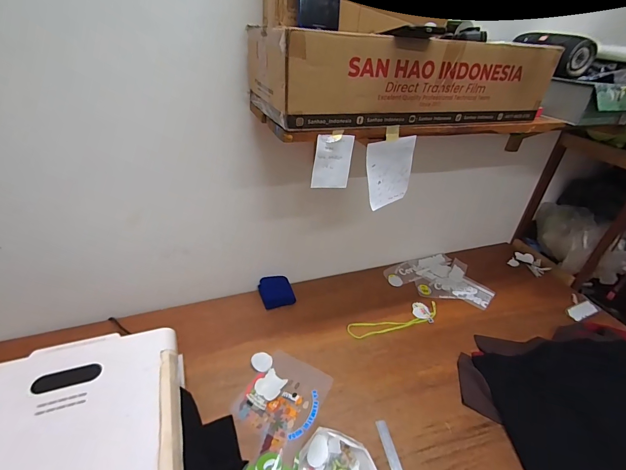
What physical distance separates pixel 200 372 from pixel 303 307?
380 millimetres

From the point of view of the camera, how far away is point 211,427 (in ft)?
2.497

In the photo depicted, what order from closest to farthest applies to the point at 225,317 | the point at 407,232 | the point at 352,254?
the point at 225,317 < the point at 352,254 < the point at 407,232

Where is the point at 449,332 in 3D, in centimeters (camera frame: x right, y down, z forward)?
(45.4, 32.4, 108.5)

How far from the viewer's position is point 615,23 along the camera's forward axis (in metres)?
1.703

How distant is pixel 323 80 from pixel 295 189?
54.4cm

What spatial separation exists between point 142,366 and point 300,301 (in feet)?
1.788

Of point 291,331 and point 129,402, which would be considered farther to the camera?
point 291,331

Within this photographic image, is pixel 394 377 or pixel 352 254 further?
pixel 352 254

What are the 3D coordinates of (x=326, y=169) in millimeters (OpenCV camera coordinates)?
(26, -132, 652)

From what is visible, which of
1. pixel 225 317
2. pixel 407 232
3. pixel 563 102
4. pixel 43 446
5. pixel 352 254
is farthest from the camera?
pixel 407 232

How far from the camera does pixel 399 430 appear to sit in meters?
0.812

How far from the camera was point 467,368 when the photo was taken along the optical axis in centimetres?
96.8

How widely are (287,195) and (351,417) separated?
0.678 meters

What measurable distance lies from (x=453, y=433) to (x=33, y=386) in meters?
0.947

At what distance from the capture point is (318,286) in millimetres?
1198

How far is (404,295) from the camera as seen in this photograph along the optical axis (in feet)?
4.028

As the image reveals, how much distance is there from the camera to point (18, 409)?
619 millimetres

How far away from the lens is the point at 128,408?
641mm

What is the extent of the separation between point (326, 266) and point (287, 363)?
38.4 cm

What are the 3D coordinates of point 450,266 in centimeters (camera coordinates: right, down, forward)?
(57.9, 13.4, 136.9)

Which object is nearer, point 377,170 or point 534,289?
point 377,170

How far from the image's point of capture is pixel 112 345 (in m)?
0.746
